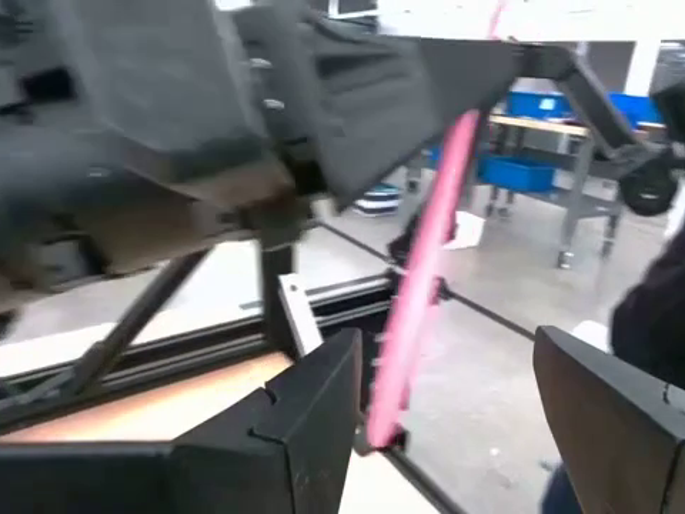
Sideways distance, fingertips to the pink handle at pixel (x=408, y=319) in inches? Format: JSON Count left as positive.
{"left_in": 0.3}

